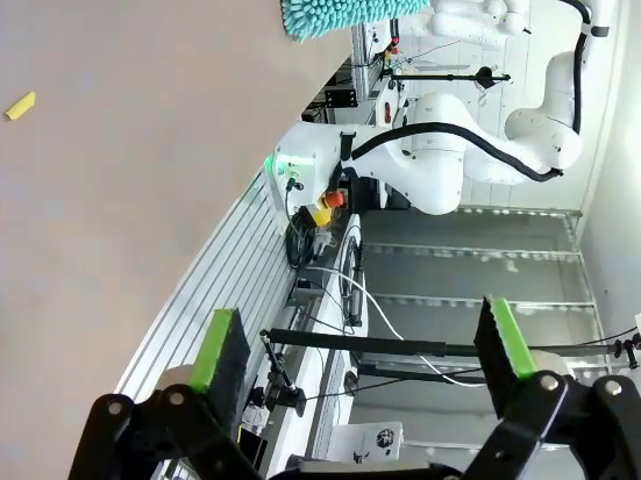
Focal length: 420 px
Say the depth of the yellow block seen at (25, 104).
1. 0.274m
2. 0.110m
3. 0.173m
3. 0.173m
